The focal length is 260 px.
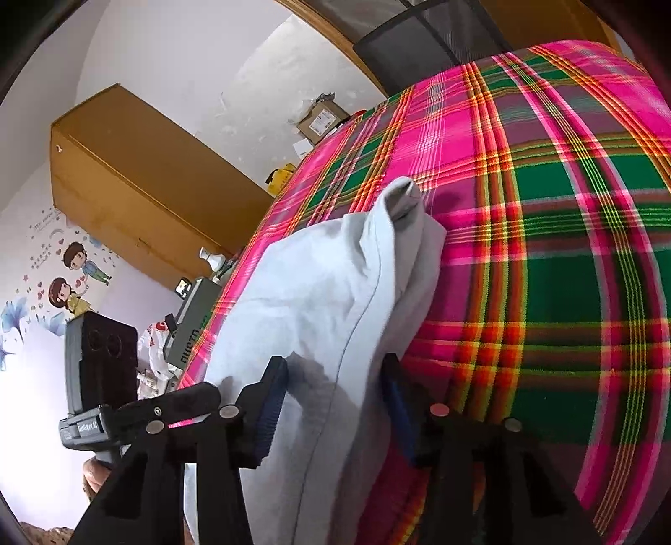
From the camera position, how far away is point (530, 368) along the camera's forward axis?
7.3cm

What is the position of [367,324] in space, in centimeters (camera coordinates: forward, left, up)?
(10.6, -1.4, -1.3)

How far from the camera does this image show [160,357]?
0.891 metres

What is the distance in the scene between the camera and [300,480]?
0.283ft

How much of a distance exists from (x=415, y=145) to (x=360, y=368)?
0.762ft

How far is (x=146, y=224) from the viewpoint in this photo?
3.459ft

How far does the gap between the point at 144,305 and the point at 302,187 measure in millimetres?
1676

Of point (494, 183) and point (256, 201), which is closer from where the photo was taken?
point (494, 183)

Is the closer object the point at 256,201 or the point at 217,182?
the point at 217,182

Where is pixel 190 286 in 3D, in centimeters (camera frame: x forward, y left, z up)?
(101.5, 64.0, 3.3)

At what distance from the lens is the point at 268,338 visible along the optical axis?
141mm

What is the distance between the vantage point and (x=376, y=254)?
0.120 meters

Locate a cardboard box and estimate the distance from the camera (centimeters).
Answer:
(321, 120), 97.5 centimeters

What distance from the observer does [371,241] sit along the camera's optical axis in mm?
126

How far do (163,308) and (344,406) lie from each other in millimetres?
1925

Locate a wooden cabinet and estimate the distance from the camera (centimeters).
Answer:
(139, 189), 88.3 centimeters

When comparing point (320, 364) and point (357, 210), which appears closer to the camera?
point (320, 364)

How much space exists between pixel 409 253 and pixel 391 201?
0.092ft

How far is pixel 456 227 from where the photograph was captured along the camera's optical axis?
135 millimetres
